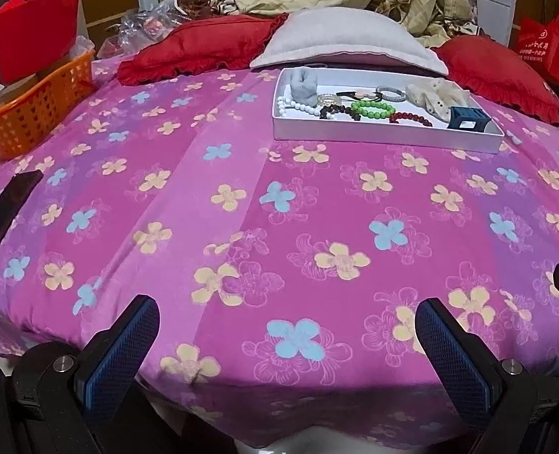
(1) Give me the depth of the spot at 291,180.
Solution: It's 33.4 centimetres away.
(2) how far away is the spot at 140,144 from the camera in this shot
Solution: 41.2 centimetres from the camera.
(3) Does the spot at 101,309 lie beyond 10 centimetres of the camera? Yes or no?
Solution: Yes.
(4) How much more depth does the spot at 440,212 have than the spot at 401,306?
Solution: Roughly 6.7 centimetres.
(5) Estimate the camera's range to the spot at 87,221.
Solution: Looks like 30.4 centimetres.
(6) In this picture, how far from the camera is the spot at 333,115?
Solution: It's 43.4 centimetres away.
(7) How far are the spot at 440,212 and the spot at 140,144 from each other?
Solution: Best guess: 40.8 centimetres.
(8) Estimate the true distance between the spot at 291,180 and the spot at 333,115.
Solution: Around 16.7 centimetres, point to point.
